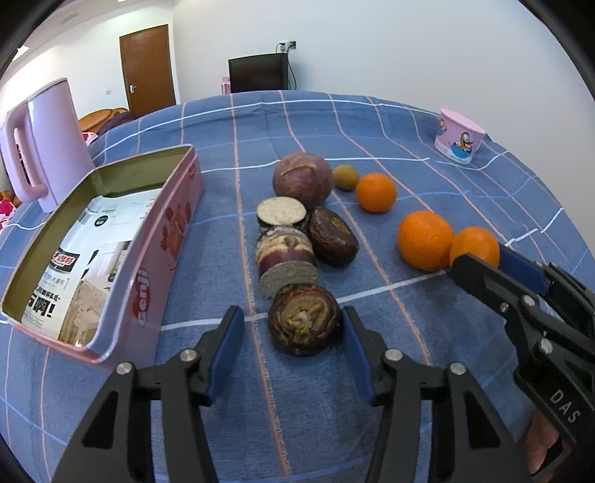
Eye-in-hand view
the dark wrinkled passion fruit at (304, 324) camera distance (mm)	97
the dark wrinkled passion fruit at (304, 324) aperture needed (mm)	34
